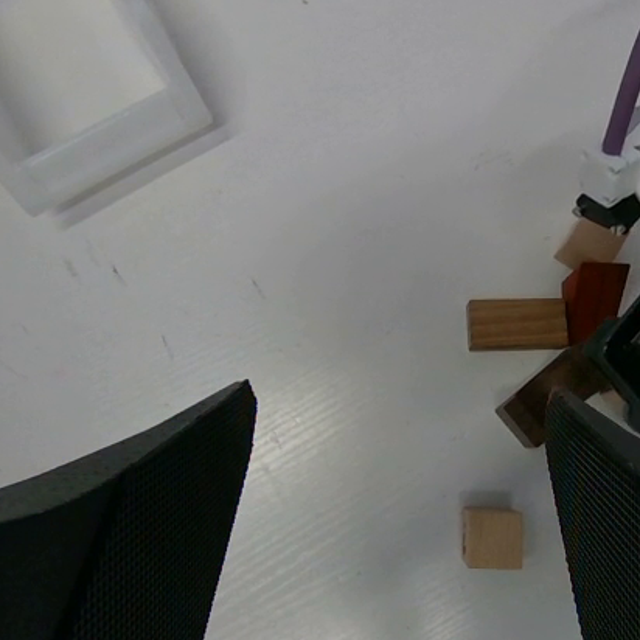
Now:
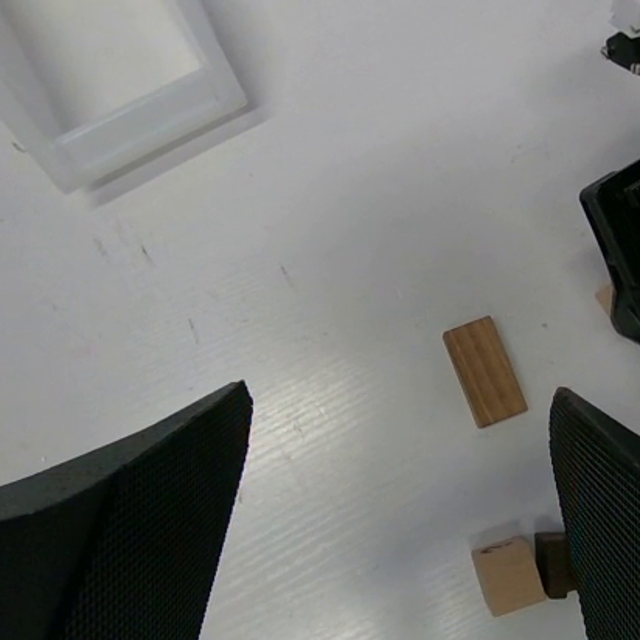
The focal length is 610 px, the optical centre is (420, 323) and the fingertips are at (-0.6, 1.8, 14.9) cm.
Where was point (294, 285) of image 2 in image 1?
[266, 298]
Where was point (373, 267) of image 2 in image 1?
[345, 279]
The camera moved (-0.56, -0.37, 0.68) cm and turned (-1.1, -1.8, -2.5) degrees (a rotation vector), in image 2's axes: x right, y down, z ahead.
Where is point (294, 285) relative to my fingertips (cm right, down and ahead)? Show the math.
In image 1: (266, 298)
Lens distortion: small
Corrected for the turn = (266, 298) rotated by (1.1, 1.8, 2.5) degrees = (288, 280)
Disparity in x = 288 - 294 = -6 px, too small to triangulate
Estimated depth ≈ 37.2 cm
Right of the camera = (x - centre x) · depth / focal length = (294 - 420) · 37.2 / 610 = -7.7 cm
Down from the camera = (y - centre y) · depth / focal length = (285 - 323) · 37.2 / 610 = -2.3 cm
Offset = (right, down, depth) - fingertips = (-7.7, -2.3, 37.2) - (-0.6, 1.8, 14.9) = (-7.1, -4.1, 22.3) cm
If I closed now, would that point be between the fingertips? no
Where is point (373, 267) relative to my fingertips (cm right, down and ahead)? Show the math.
In image 1: (345, 279)
Lens distortion: small
Corrected for the turn = (345, 279) rotated by (1.1, 1.8, 2.5) degrees = (367, 265)
Disparity in x = 367 - 373 = -6 px, too small to triangulate
Estimated depth ≈ 37.6 cm
Right of the camera = (x - centre x) · depth / focal length = (373 - 420) · 37.6 / 610 = -2.9 cm
Down from the camera = (y - centre y) · depth / focal length = (267 - 323) · 37.6 / 610 = -3.5 cm
Offset = (right, down, depth) - fingertips = (-2.9, -3.5, 37.6) - (-0.6, 1.8, 14.9) = (-2.3, -5.3, 22.7) cm
If I closed now, would that point be between the fingertips? no
